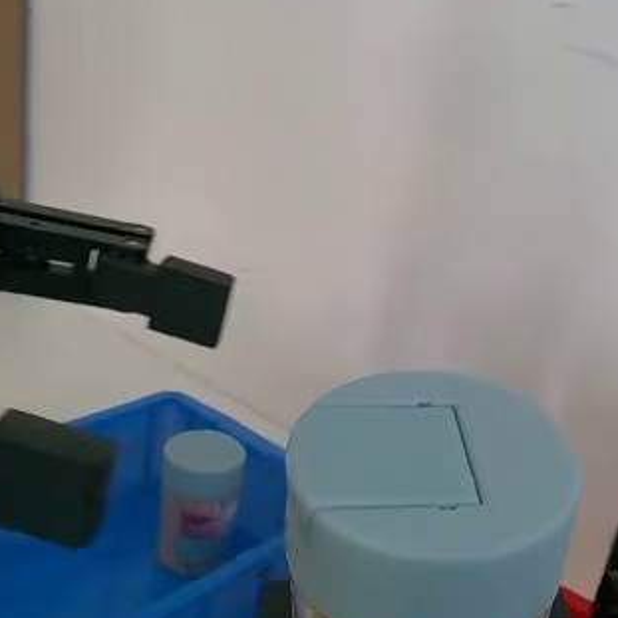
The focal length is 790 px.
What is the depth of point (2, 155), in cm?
78.3
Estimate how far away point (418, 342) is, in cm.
58.1
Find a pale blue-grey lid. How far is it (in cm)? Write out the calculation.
Location: (438, 485)
Edge pixels: (288, 479), (566, 545)
Span in the image = √((566 − 288)² + (545 − 479)²) = 286 px
True span ≈ 4.3 cm
Depth = focal length × true span / span in the image = 790 × 4.3 / 286 = 11.9 cm
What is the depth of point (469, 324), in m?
0.55
